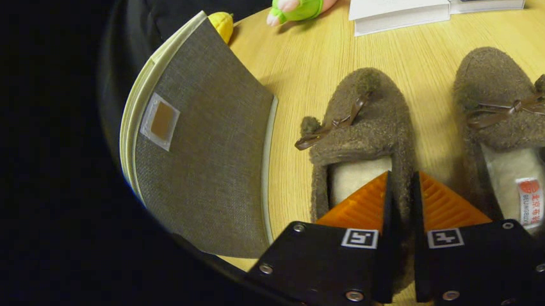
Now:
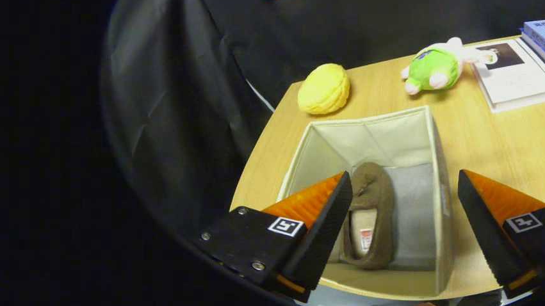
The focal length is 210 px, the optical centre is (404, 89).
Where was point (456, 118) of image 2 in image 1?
[310, 47]
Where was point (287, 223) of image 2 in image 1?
on the gripper
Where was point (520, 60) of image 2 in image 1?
out of view
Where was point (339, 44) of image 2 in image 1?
out of view
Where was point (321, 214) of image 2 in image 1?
on the gripper
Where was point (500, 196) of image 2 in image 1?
on the gripper
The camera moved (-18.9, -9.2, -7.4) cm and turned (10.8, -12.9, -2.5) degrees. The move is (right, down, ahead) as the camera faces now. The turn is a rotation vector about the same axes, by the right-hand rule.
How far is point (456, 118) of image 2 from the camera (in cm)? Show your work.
Match in image 1: (310, 47)
Lens distortion: too large to triangulate
Depth by eye ≈ 43.4 cm
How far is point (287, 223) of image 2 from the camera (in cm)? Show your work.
Match in image 1: it moves with the camera, so can't triangulate
Depth by eye ≈ 6.3 cm
